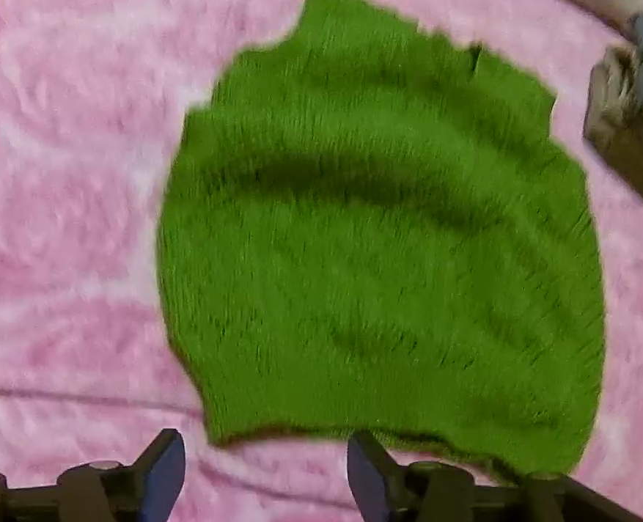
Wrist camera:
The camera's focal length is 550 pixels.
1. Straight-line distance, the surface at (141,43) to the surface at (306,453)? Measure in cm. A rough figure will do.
36 cm
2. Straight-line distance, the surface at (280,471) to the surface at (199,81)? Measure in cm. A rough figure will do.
31 cm
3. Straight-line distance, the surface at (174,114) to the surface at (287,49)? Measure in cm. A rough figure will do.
12 cm
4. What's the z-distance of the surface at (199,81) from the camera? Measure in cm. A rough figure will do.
43 cm
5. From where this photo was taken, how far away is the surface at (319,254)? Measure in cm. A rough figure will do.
41 cm
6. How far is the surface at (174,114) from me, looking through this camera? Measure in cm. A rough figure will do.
41 cm
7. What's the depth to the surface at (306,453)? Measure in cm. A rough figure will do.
34 cm
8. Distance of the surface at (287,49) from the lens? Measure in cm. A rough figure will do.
46 cm
